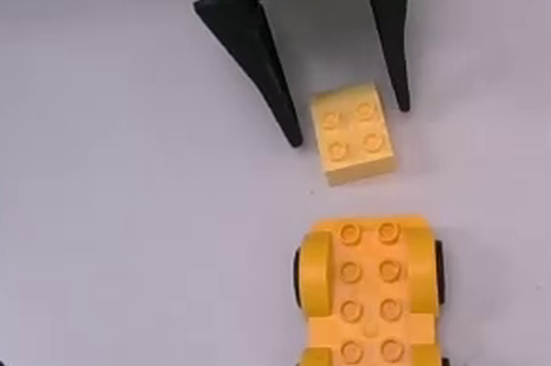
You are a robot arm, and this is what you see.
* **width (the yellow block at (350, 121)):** 3 cm
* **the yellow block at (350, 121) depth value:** 33 cm
